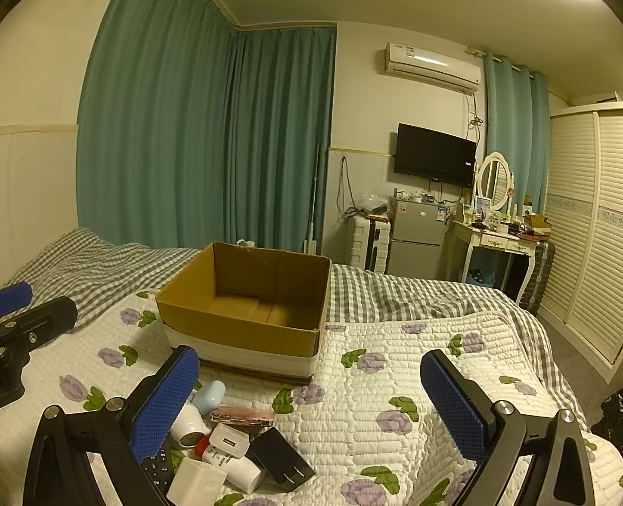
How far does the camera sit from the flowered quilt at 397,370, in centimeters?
about 36.1 centimeters
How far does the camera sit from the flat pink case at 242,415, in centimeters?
about 26.2 centimeters
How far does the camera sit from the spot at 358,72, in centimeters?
about 195.0 centimeters
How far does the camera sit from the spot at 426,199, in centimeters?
about 186.9 centimeters
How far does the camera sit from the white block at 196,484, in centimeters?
about 16.6 centimeters
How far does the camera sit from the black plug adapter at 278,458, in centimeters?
about 20.2 centimeters
